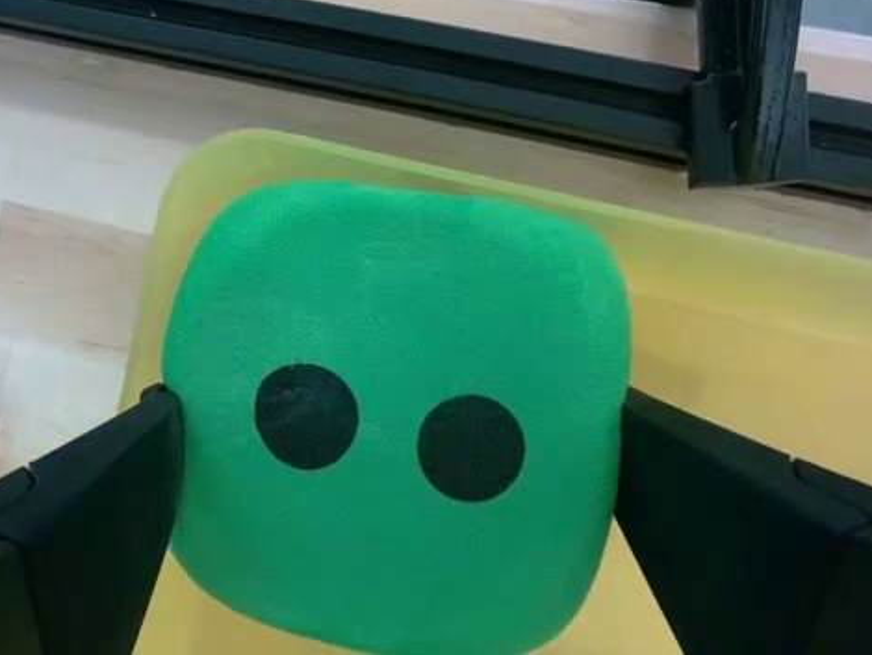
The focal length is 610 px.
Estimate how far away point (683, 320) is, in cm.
16.3
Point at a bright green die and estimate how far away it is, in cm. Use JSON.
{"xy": [397, 336], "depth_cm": 9.7}
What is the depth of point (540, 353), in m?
0.094
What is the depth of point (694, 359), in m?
0.164
